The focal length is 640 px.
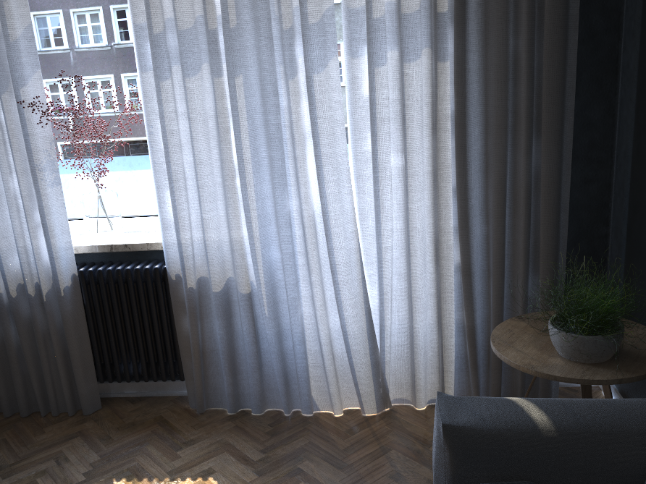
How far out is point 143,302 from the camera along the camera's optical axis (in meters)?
3.08

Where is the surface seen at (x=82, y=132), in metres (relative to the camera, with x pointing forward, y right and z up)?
(3.11, -1.14, 0.52)

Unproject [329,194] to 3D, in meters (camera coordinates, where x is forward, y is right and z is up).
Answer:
(2.77, 0.03, 0.21)

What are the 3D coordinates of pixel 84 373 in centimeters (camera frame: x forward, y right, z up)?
(316, -117, -65)

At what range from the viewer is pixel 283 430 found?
9.65 feet

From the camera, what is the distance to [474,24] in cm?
261

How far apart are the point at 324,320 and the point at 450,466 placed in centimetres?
119

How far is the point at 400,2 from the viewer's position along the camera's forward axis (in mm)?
2579

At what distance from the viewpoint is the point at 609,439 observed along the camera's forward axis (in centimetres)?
174

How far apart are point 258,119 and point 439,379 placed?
1.46 meters

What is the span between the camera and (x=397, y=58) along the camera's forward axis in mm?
2673

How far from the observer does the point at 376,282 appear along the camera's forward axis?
2.93m

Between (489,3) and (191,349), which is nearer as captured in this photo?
(489,3)

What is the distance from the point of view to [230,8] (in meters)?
2.64

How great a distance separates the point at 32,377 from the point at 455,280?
2109mm

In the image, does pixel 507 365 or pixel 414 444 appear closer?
pixel 414 444

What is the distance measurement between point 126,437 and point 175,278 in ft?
2.55

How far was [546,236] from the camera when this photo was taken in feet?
9.07

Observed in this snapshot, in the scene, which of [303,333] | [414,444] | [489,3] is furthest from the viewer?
[303,333]

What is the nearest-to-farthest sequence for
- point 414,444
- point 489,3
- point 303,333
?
point 489,3 → point 414,444 → point 303,333

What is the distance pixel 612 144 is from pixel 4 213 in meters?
2.78

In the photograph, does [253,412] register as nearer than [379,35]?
No

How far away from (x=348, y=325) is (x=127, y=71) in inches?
64.4
